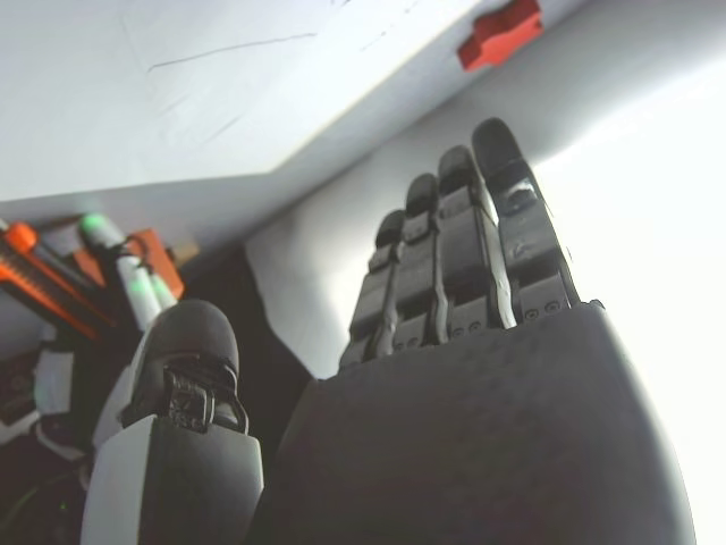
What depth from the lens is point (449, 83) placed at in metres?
0.33

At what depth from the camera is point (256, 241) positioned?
1.817ft

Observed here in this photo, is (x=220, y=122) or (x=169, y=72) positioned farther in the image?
(x=220, y=122)

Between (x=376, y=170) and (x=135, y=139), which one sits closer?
(x=135, y=139)

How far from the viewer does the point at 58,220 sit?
222 mm

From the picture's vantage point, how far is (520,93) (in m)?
0.34

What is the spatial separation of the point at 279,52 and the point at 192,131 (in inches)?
2.59

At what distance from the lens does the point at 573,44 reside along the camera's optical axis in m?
0.31

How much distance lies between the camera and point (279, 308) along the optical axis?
0.57 m

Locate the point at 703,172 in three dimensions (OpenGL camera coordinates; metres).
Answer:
(0.252, 0.094, -0.294)

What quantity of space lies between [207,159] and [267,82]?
0.08 meters

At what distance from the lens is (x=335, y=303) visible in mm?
514

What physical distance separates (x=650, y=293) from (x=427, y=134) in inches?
10.40

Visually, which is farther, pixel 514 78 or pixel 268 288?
pixel 268 288

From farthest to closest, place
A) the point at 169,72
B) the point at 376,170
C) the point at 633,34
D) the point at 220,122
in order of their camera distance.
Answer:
the point at 376,170, the point at 633,34, the point at 220,122, the point at 169,72

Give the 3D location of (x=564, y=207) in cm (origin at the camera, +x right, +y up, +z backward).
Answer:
(16.6, 7.8, -35.2)

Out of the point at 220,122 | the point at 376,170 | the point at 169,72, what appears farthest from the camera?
the point at 376,170

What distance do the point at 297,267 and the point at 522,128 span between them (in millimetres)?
333

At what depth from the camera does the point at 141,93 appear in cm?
14.7

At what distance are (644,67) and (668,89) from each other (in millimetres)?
25

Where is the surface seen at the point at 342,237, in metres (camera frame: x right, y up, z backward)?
(-0.059, 0.067, -0.476)

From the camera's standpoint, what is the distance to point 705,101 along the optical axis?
0.28 metres

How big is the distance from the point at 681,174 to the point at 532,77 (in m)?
0.15
